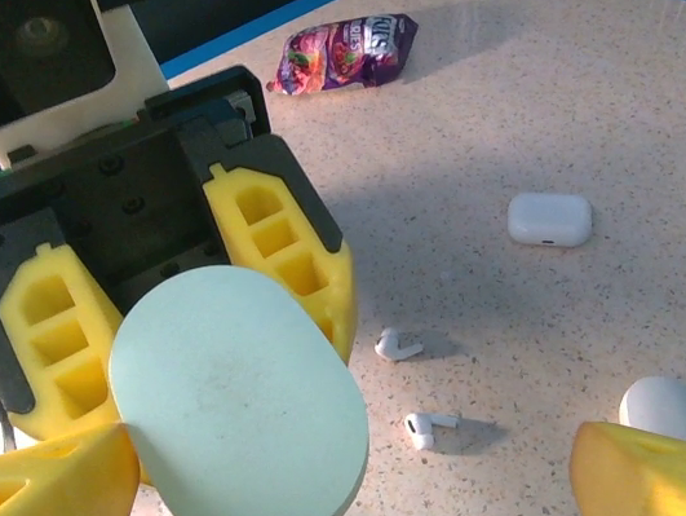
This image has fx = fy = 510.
The depth at the point at (60, 136) is 14 centimetres.
Of the point at (343, 336) and the point at (146, 354), the one farther from the camera is the point at (343, 336).
Seen from the camera, the point at (642, 449) lies at a depth of 8 centimetres.
The point at (624, 168) sits deeper in the scene than the point at (350, 389), by 32 centimetres.
From the viewpoint of this photo, the point at (208, 286) is 11 centimetres away.
